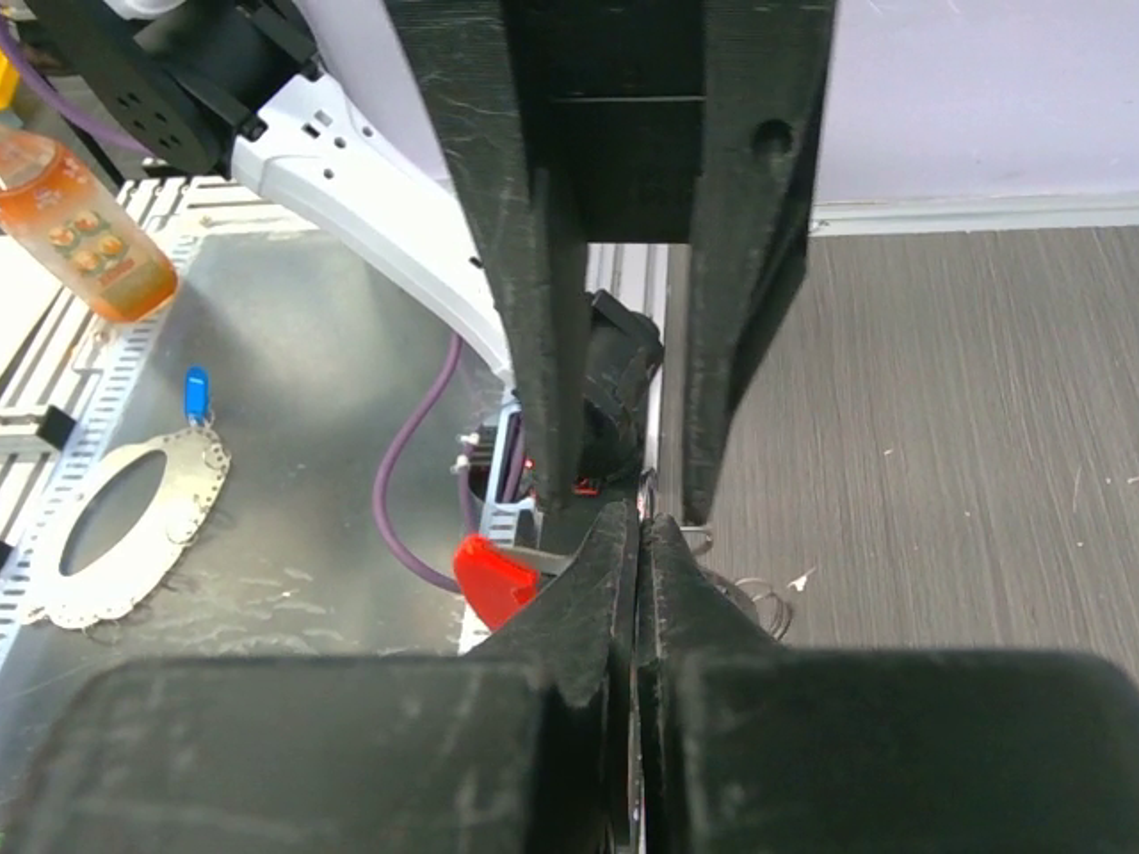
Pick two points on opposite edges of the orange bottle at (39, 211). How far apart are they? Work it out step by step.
Actual size ≈ 7.5 cm
Edge pixels: (14, 237), (84, 168)
Apparent size = √((84 − 14)² + (237 − 168)²) = 98 px
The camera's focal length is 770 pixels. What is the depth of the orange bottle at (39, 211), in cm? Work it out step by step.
Distance from the camera = focal length × actual size ÷ apparent size = 770 × 7.5 ÷ 98 = 58.9 cm
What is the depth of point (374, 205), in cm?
40.5
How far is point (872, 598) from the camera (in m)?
0.51
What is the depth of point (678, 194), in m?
0.19
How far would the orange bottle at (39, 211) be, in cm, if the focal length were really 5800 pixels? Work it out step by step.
Distance from the camera = focal length × actual size ÷ apparent size = 5800 × 7.5 ÷ 98 = 443.9 cm
